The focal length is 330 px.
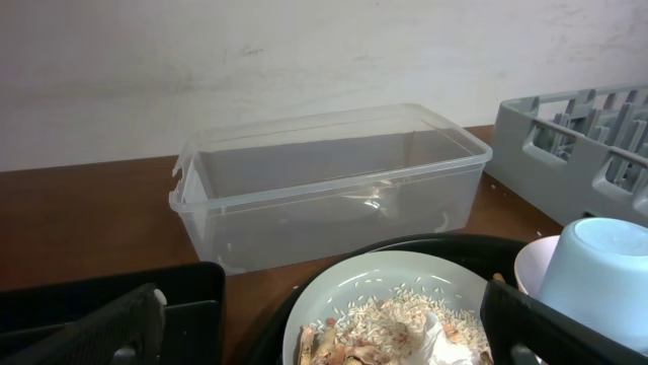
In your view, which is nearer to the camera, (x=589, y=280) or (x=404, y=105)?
(x=589, y=280)

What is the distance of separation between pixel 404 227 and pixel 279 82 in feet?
1.120

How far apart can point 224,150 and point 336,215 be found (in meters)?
0.195

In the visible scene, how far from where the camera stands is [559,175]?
0.386 metres

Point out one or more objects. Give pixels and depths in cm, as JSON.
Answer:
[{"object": "plate", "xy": [354, 289], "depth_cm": 29.7}]

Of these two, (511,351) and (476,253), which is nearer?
(511,351)

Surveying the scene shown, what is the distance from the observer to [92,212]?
455mm

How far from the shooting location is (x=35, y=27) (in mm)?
478

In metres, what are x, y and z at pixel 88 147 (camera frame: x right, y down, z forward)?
(-0.415, -0.063, 0.571)

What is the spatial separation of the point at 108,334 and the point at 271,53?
20.89 inches

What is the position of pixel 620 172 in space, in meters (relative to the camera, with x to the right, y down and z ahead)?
(0.288, -0.010, 0.317)

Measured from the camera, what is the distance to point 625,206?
308mm

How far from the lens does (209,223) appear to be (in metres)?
0.306

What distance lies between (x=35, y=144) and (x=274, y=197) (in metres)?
0.520

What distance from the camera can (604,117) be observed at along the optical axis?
505 mm

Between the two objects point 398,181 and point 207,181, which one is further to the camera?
point 207,181

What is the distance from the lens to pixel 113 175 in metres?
0.548

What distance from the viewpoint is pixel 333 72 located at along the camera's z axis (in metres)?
0.568
